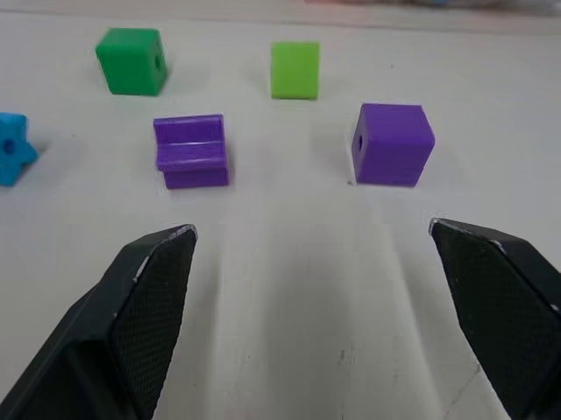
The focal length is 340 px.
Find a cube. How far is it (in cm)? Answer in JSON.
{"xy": [392, 142], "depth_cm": 14.5}
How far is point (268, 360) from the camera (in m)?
0.111
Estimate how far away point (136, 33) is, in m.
0.198
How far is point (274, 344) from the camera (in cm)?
11.4
